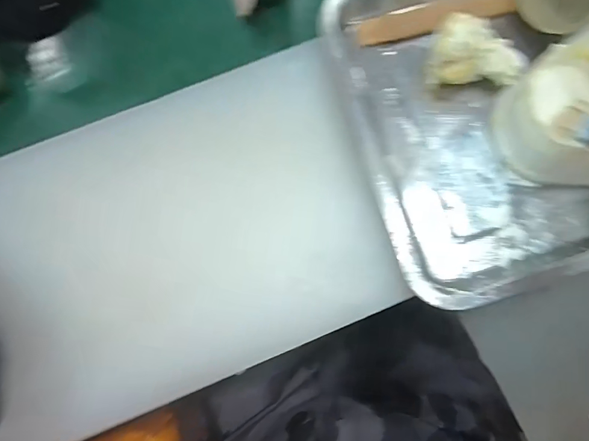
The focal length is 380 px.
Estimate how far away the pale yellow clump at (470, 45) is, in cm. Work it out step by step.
Opposite edges: (426, 61), (527, 61)
Real size ≈ 8.5 cm
Apparent size = 527 - 426 = 101 px
Depth = focal length · real size / apparent size = 380 · 8.5 / 101 = 32.0 cm
